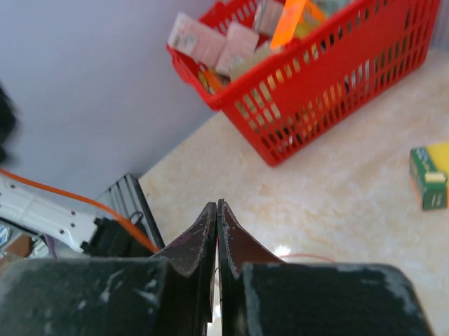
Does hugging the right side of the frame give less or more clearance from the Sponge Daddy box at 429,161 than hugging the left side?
Less
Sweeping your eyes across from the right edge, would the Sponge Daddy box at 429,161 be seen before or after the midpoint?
Before
